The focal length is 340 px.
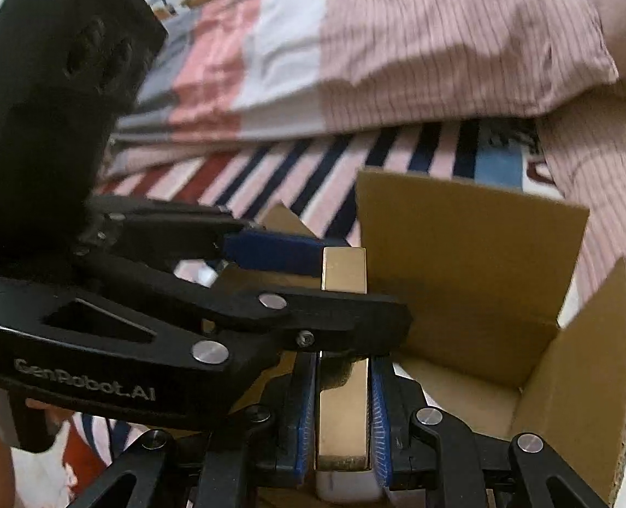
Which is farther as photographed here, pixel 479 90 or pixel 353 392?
pixel 479 90

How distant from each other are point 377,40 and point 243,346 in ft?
1.594

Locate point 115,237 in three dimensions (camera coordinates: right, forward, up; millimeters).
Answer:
(-75, 112, 7)

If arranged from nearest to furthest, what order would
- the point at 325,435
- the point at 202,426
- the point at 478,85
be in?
the point at 202,426, the point at 325,435, the point at 478,85

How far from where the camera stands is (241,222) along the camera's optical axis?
147 millimetres

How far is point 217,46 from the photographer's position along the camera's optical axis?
56.0 cm

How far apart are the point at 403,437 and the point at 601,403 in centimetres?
7.8

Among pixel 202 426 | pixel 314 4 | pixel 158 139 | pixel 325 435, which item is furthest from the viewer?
pixel 158 139

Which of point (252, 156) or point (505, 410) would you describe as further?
point (252, 156)

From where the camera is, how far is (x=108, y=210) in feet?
0.384

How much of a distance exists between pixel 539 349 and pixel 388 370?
138mm

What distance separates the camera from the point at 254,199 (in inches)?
18.98

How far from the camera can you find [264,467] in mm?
64

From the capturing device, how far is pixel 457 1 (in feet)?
1.094

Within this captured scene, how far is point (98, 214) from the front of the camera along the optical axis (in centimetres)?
11.1

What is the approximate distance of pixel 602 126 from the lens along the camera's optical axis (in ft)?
0.958

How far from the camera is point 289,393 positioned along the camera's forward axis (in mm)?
87

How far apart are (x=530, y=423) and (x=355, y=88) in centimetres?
45.1

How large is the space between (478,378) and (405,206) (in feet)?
0.521

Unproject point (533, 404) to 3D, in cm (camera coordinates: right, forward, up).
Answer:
(12.4, 14.7, -8.5)

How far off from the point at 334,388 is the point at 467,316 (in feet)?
0.417

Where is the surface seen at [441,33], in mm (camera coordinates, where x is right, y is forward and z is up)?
(162, 350, 293)
